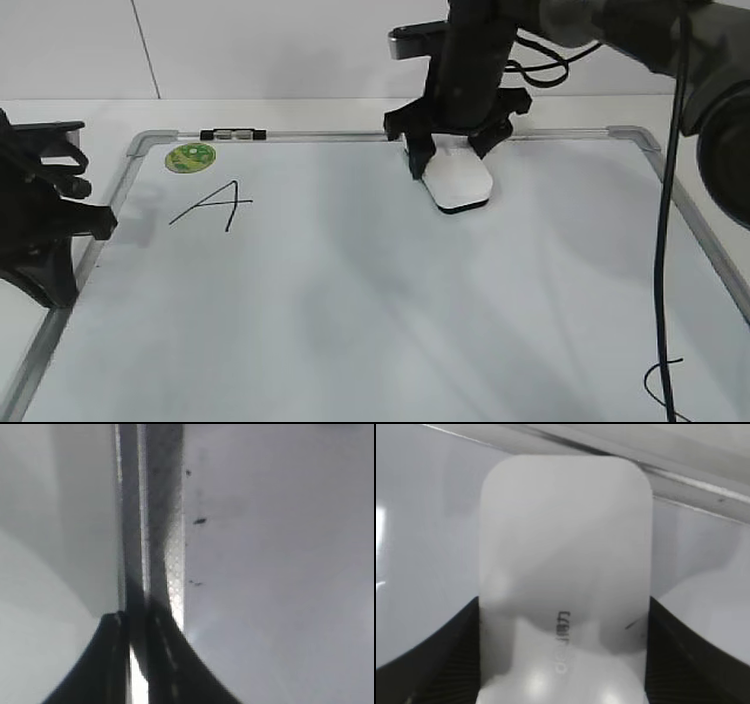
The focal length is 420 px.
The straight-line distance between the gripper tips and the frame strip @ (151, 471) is 5.3 cm.
